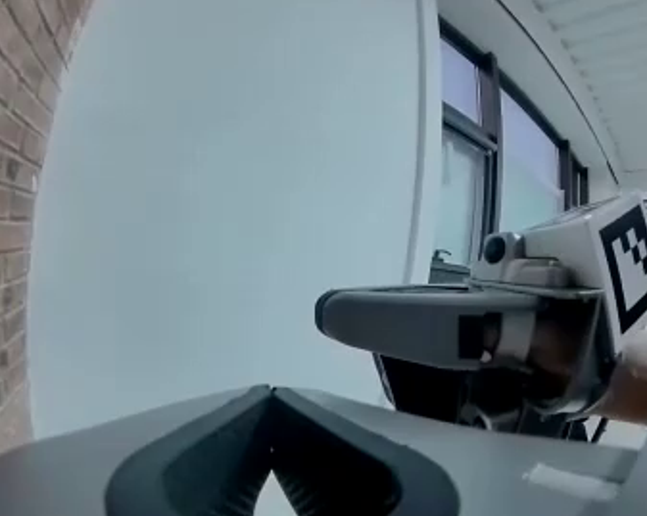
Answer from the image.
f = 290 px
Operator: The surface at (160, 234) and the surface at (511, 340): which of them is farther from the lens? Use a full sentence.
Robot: Between the surface at (160, 234) and the surface at (511, 340), the more distant from the lens is the surface at (160, 234).
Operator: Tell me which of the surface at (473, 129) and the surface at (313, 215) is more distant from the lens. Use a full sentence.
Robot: Checking the surface at (473, 129) against the surface at (313, 215), the farther from the camera turns out to be the surface at (473, 129).
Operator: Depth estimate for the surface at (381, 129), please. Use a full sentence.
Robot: From the lens, the surface at (381, 129) is about 864 mm away.
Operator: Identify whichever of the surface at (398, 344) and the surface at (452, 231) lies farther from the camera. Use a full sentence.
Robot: Between the surface at (452, 231) and the surface at (398, 344), the one that lies farther from the camera is the surface at (452, 231).
